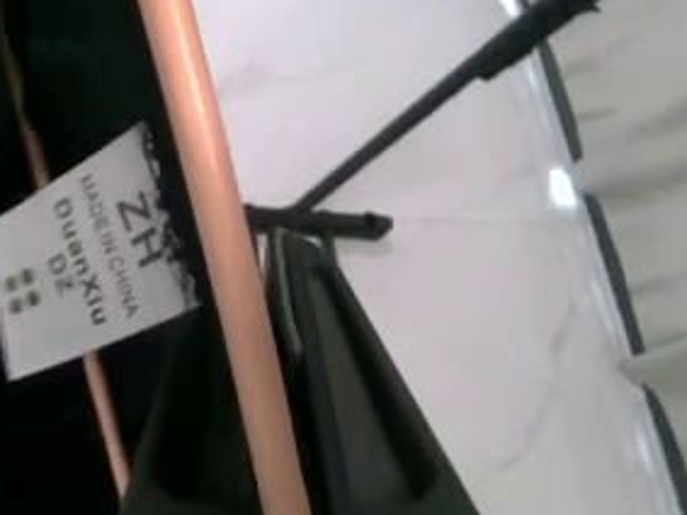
How much distance lies between the spot at pixel 566,185 and the spot at pixel 501,146, point to point in centimeters?

About 17cm.

nearer the camera? the spot at pixel 581,159 or the spot at pixel 489,307

The spot at pixel 489,307.

What depth would a depth sensor at the camera report for the spot at pixel 678,423 in centimeters?

About 157cm.

Guess how far the spot at pixel 554,142 is from the lens. Answer in centimeters.

About 173cm.

From this vantage point, how far off is the spot at pixel 622,71 in centimeters?

About 166cm.

